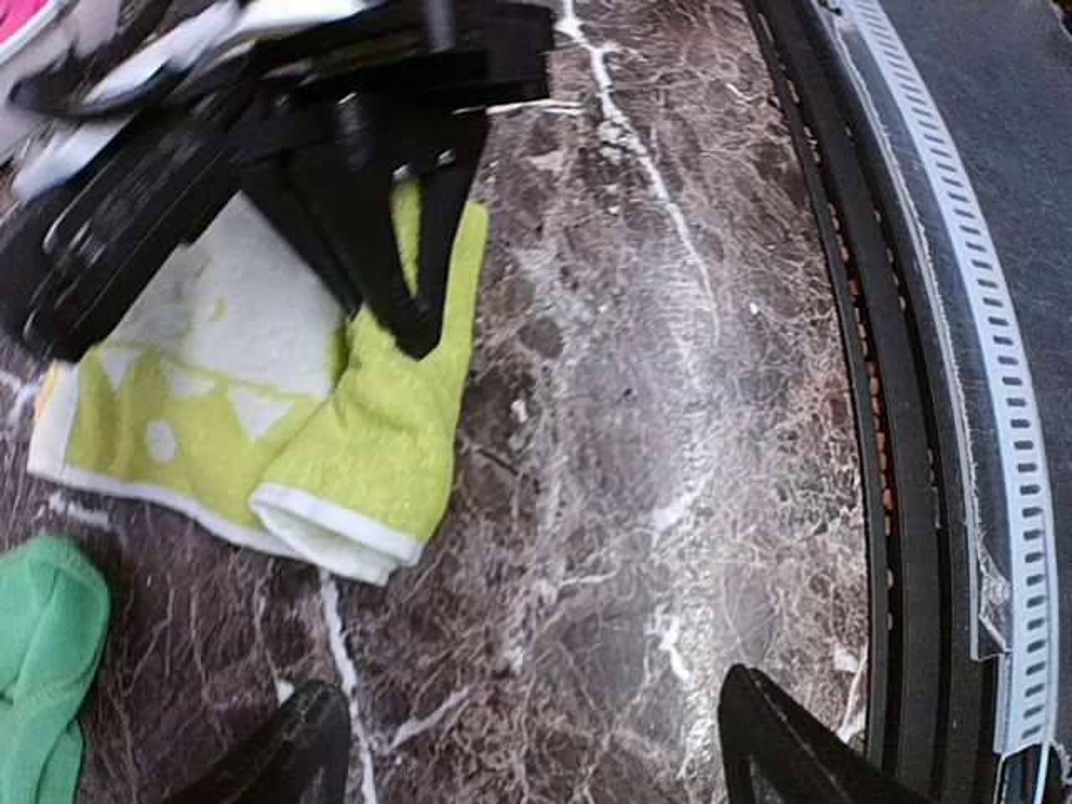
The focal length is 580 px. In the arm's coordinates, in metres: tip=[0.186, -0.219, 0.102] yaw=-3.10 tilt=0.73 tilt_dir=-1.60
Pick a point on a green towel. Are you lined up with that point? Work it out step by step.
Green towel: at (54, 595)
Where the gripper would land if lowered vertically: (517, 649)
Gap right in the picture ~ -0.177 m
Gap up in the picture ~ 0.005 m
Picture right, in the arm's axes = (cos(yaw), sin(yaw)) = (cos(-3.10), sin(-3.10)) = (-0.999, -0.042)
Picture up, in the arm's axes = (-sin(yaw), cos(yaw)) = (0.042, -0.999)
Move = gap right * picture right + gap up * picture up = -0.177 * (-0.999, -0.042) + 0.005 * (0.042, -0.999) = (0.177, 0.002) m
Goal = tip + move = (0.186, -0.219) + (0.177, 0.002) = (0.363, -0.217) m
Length of the move = sqrt(0.177**2 + 0.002**2) = 0.177 m
Lined up (within 0.02 m)? 0.177 >= 0.02, so no
